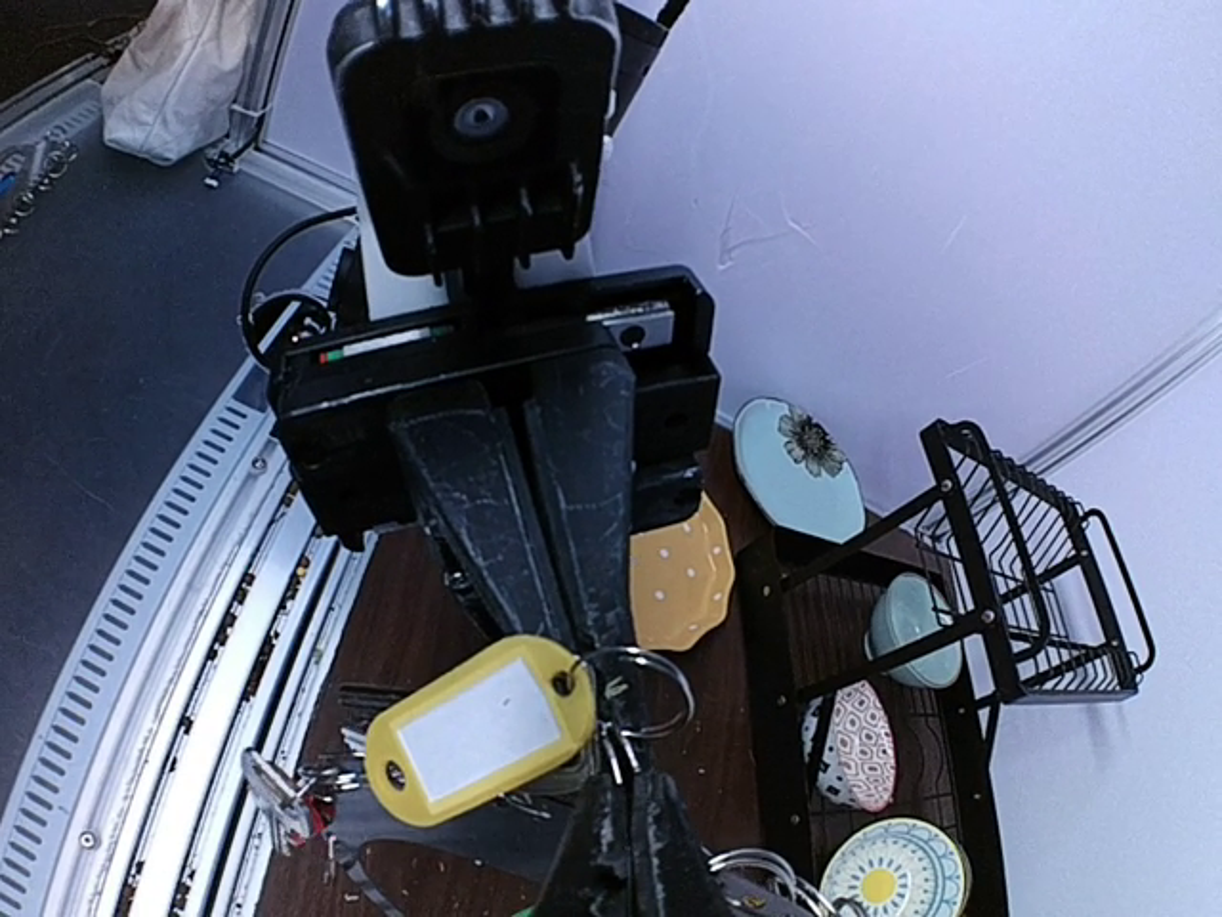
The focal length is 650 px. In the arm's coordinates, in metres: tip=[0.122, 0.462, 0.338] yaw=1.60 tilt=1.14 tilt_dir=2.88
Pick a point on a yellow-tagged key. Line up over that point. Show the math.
Yellow-tagged key: at (506, 717)
Where the gripper would land: (344, 836)
Gap right in the picture: about -0.020 m, after correcting for the viewing angle (in raw pixels, the point is right of the landing spot)
Gap up in the picture: about 0.013 m
Picture right, in the arm's axes = (cos(yaw), sin(yaw)) = (cos(1.60), sin(1.60)) = (-0.029, 1.000)
Picture up, in the arm's axes = (-sin(yaw), cos(yaw)) = (-1.000, -0.029)
Move = gap right * picture right + gap up * picture up = -0.020 * (-0.029, 1.000) + 0.013 * (-1.000, -0.029) = (-0.012, -0.020) m
Target = tip + move = (0.122, 0.462) + (-0.012, -0.020) = (0.110, 0.442) m
Length of the move = sqrt((-0.012)^2 + (-0.020)^2) = 0.023 m
Lined up before the move (within 0.02 m)? 0.023 >= 0.02, so no
